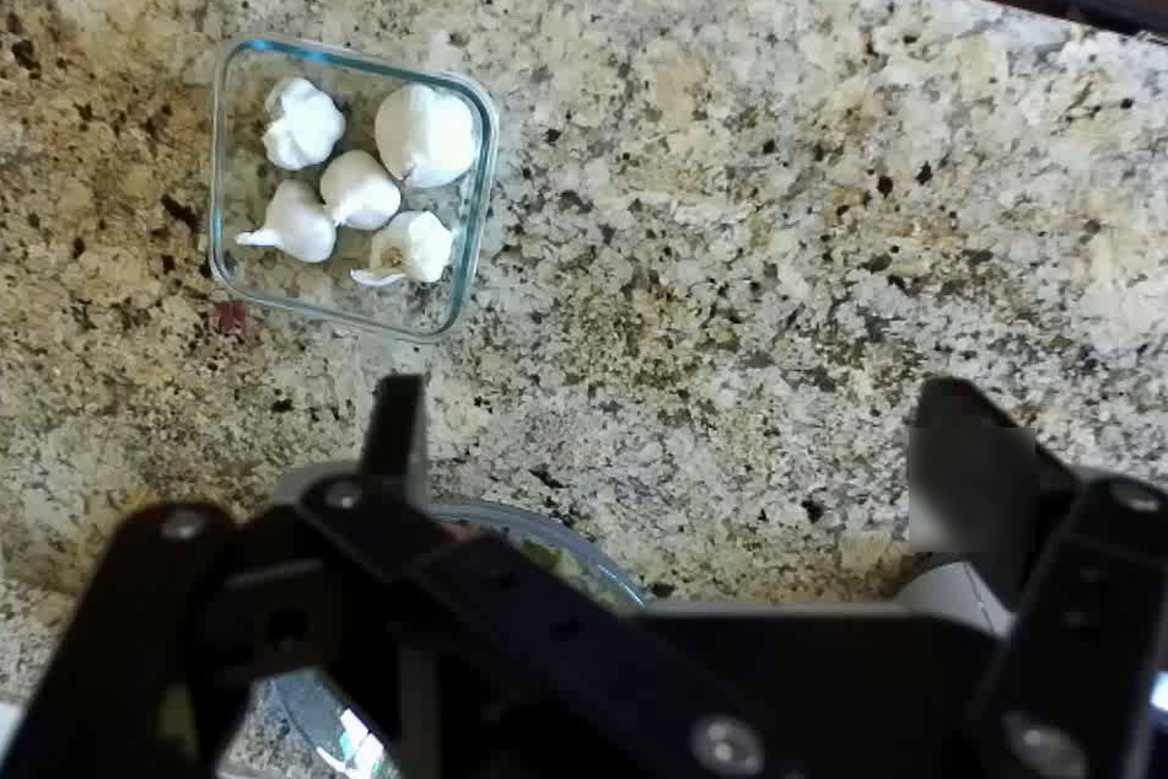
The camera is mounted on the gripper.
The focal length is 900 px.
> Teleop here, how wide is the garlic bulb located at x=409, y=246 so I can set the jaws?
0.054 m
